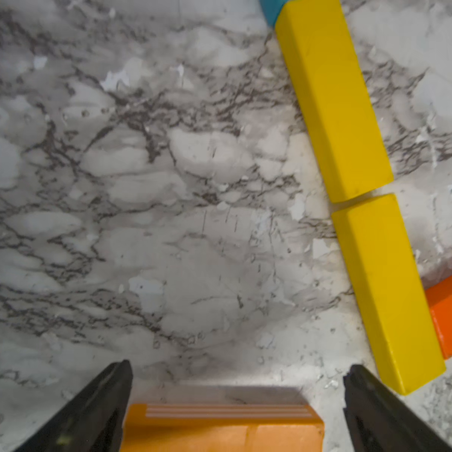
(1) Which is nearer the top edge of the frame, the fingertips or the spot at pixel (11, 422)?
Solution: the fingertips
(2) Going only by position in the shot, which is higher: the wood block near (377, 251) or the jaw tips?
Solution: the wood block near (377, 251)
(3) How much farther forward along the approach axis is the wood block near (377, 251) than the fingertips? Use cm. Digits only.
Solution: 4.2
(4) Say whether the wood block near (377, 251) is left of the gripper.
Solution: no
